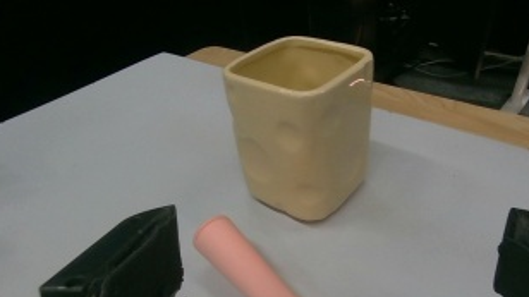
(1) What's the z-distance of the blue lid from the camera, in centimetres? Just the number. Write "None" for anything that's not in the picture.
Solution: None
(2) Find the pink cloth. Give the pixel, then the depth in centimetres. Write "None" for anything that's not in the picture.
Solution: None
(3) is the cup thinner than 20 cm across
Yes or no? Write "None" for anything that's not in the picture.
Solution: Yes.
